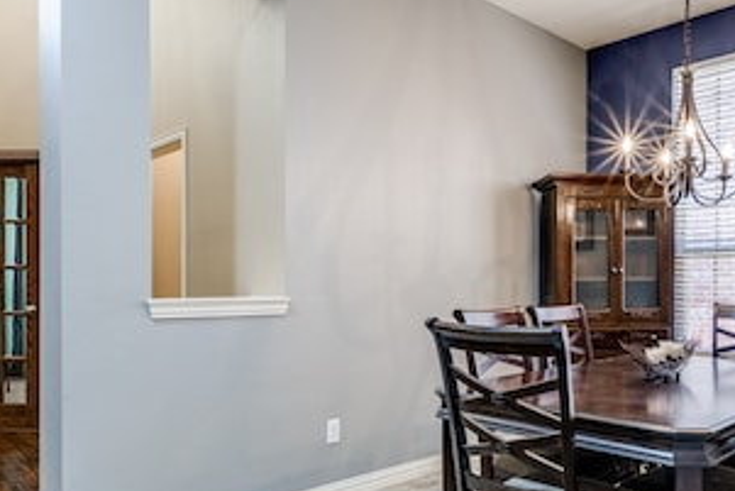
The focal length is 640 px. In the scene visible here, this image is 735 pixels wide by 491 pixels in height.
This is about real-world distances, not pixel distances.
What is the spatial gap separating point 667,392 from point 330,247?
1.77 m

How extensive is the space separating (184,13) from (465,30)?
1.85 m

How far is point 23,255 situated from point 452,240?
130 inches

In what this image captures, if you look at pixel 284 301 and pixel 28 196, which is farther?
pixel 28 196

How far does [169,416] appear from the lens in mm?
2670

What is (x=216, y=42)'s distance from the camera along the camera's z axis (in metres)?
3.97

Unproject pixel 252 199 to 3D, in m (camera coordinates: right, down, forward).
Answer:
(-0.56, -0.22, 3.34)

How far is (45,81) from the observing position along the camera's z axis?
8.66 feet

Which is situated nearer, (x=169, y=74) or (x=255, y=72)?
(x=255, y=72)

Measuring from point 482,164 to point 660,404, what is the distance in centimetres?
250

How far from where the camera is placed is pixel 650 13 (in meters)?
4.24

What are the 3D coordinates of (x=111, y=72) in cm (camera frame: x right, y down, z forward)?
(-96, -65, 262)

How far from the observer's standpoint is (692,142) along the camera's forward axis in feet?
8.46

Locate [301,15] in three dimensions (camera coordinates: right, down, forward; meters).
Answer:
(-0.29, -1.09, 3.23)

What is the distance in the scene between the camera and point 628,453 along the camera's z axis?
61.9 inches

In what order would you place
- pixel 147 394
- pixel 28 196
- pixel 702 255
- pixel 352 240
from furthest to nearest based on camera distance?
pixel 28 196 > pixel 702 255 > pixel 352 240 > pixel 147 394

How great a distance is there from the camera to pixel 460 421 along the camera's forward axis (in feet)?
5.72

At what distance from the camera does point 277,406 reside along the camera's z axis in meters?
3.00

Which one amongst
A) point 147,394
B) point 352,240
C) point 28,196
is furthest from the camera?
point 28,196

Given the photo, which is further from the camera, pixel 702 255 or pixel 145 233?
pixel 702 255

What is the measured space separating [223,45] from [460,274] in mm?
1905

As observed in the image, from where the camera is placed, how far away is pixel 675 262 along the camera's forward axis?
4242 millimetres

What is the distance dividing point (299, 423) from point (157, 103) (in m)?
2.87
